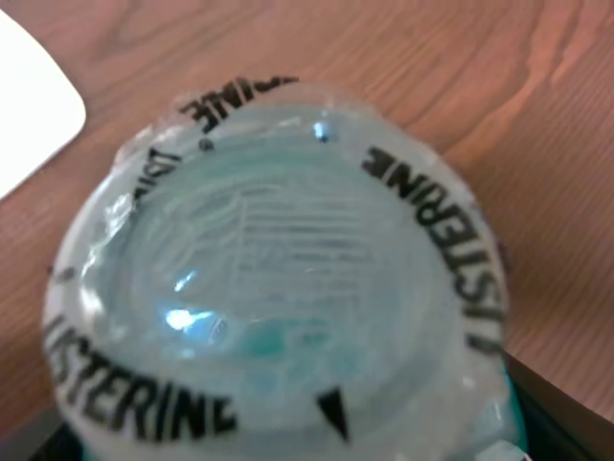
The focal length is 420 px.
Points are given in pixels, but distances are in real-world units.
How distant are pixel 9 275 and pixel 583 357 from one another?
30.5cm

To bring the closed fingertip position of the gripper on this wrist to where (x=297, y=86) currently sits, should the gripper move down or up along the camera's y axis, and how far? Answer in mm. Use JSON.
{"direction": "up", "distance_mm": 133}

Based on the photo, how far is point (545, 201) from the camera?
0.244m

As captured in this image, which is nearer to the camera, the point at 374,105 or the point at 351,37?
the point at 374,105

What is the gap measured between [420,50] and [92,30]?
0.806 ft

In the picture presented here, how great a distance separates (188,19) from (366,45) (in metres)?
0.137

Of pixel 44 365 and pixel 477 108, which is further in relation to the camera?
pixel 477 108

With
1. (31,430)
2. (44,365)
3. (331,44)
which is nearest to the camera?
(31,430)

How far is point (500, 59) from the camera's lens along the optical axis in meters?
0.292

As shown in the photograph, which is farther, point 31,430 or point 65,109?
point 65,109

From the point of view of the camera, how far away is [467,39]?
0.988ft

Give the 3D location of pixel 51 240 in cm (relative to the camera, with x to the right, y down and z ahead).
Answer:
(-14.7, 0.5, 23.4)

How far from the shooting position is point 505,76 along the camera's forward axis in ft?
0.937

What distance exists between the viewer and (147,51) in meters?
0.299

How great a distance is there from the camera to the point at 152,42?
30.3 centimetres

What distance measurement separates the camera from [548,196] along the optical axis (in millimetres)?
245

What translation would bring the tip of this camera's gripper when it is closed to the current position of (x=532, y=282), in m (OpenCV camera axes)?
(0.123, -0.007, 0.128)

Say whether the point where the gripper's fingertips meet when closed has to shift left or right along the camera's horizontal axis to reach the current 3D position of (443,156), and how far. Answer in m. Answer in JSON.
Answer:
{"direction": "right", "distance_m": 0.086}

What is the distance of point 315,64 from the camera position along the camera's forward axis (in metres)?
0.292

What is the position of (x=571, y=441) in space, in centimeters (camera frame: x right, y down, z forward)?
(3.7, 3.0, 5.9)

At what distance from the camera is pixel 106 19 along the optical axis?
31.4 cm

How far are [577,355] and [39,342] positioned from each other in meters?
0.272

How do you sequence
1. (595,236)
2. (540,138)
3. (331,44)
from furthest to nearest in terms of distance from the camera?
(331,44) → (540,138) → (595,236)

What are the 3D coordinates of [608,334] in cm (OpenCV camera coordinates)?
(15.1, 5.2, 21.1)

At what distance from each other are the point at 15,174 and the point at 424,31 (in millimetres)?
289

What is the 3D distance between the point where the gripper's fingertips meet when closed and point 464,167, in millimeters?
201

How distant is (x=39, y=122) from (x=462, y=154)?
0.823 feet
